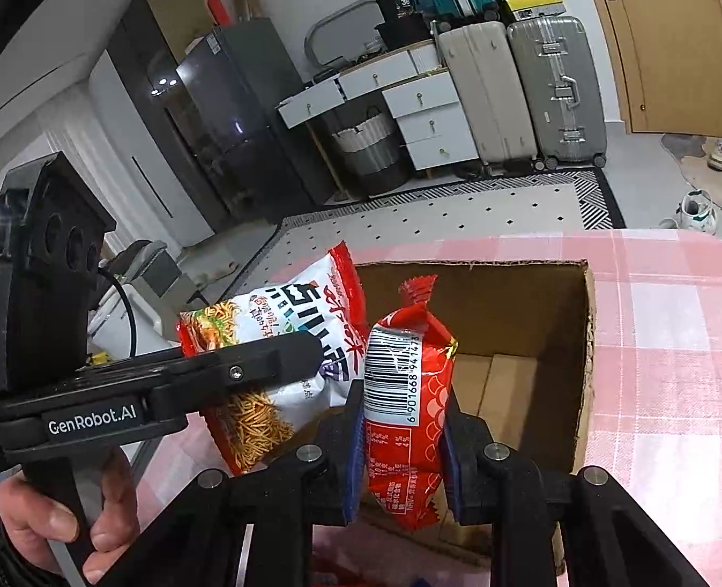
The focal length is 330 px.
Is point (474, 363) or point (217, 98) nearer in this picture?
point (474, 363)

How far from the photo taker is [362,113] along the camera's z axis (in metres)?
1.873

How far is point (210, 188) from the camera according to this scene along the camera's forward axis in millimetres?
2830

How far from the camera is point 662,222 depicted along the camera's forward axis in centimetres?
88.9

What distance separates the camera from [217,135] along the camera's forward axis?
225.4 cm

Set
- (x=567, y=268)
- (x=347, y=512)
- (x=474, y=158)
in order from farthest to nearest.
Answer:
(x=474, y=158)
(x=567, y=268)
(x=347, y=512)

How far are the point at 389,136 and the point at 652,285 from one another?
6.407ft

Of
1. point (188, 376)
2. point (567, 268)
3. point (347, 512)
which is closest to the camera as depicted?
point (347, 512)

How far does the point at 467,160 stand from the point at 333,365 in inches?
74.55

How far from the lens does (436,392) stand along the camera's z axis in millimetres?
94

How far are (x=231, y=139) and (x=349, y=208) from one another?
1122mm

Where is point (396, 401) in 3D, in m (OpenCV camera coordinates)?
(0.010, 0.033, 0.096)

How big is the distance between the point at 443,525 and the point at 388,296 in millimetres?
184

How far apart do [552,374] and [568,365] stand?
0.016 m

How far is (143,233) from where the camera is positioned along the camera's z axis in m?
3.255

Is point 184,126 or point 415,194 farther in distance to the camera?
point 184,126

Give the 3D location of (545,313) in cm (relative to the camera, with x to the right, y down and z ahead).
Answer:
(13.0, 1.3, 20.7)

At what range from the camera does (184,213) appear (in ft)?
10.622

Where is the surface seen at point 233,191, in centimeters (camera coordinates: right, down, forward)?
(-115.5, -91.8, 271.0)

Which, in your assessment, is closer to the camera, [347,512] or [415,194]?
[347,512]

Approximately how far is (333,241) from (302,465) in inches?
75.23

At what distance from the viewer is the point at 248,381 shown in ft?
0.400

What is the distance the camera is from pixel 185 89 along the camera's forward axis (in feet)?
6.729
